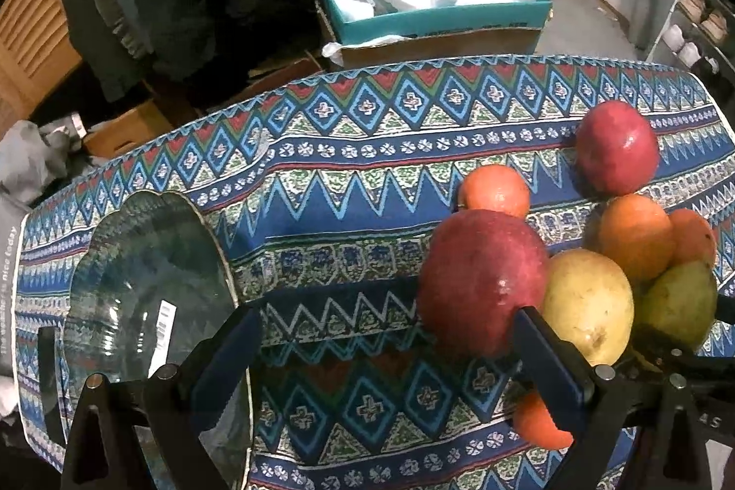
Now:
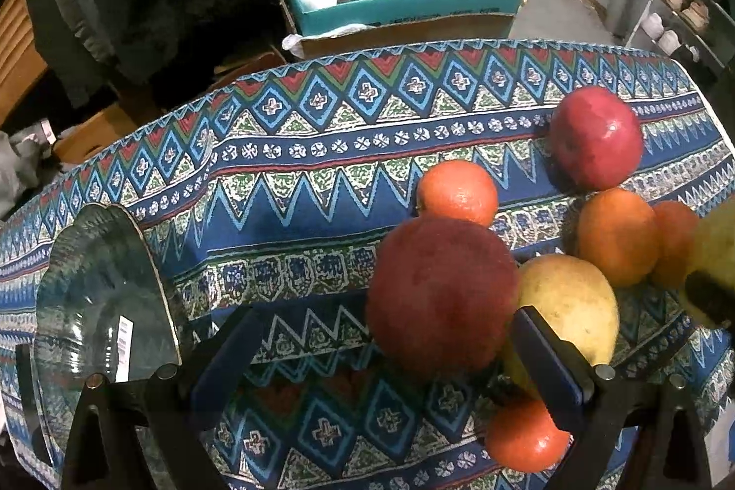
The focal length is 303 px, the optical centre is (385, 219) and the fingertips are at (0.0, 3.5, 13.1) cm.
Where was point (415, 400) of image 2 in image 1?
[452, 380]
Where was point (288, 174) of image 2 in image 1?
[341, 172]
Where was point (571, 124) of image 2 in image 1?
[595, 136]
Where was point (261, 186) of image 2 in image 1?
[317, 182]
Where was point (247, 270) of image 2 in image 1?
[303, 256]
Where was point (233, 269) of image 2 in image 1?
[290, 255]
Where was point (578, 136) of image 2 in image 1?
[601, 146]
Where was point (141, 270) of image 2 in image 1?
[189, 256]
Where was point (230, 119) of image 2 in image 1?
[285, 120]
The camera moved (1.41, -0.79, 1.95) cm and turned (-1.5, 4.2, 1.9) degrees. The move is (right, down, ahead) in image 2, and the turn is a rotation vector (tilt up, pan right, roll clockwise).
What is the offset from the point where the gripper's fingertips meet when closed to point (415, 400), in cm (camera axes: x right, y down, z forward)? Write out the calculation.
Same point in image 1: (452, 380)
Lens distortion: too large to triangulate
Depth by eye ≈ 13.7 cm
Right of the camera ≈ 1.5 cm
Down from the camera ≈ 9.4 cm
From the fingertips = (right, down, depth) - fingertips = (1.5, 9.4, 13.7) - (0.0, 3.5, 13.1) = (1.5, 5.9, 0.6) cm
Between the fingers? no
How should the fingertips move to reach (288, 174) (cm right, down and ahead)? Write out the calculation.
Same point in image 1: (341, 172)
Lens distortion: too large to triangulate
Depth by eye ≈ 17.6 cm
Right of the camera ≈ -5.9 cm
Down from the camera ≈ -2.7 cm
From the fingertips = (right, down, depth) - fingertips = (-5.9, -2.7, 17.6) - (0.0, 3.5, 13.1) = (-5.9, -6.2, 4.5) cm
Between the fingers? no
